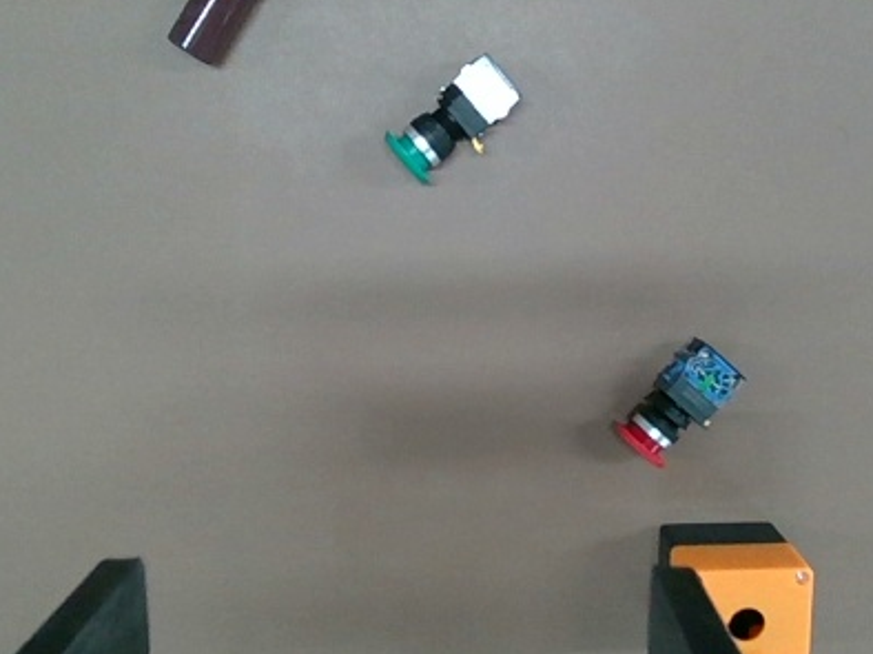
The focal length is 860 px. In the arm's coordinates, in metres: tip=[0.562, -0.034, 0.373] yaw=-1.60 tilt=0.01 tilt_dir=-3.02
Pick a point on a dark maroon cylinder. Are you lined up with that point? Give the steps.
Dark maroon cylinder: at (213, 18)
Where the gripper would land: (438, 293)
Error right in the image ≈ -0.125 m
Error up in the image ≈ 0.164 m
Image right, in the arm's axes = (cos(yaw), sin(yaw)) = (cos(-1.60), sin(-1.60)) = (-0.029, -1.000)
Image up, in the arm's axes = (-sin(yaw), cos(yaw)) = (1.000, -0.029)
Move = error right × image right + error up × image up = -0.125 × (-0.029, -1.000) + 0.164 × (1.000, -0.029) = (0.168, 0.120) m
Target = tip + move = (0.562, -0.034) + (0.168, 0.120) = (0.730, 0.086) m
Distance to move = √(0.168² + 0.120²) = 0.206 m
Lined up (within 0.02 m)? 0.206 ≥ 0.02, so no
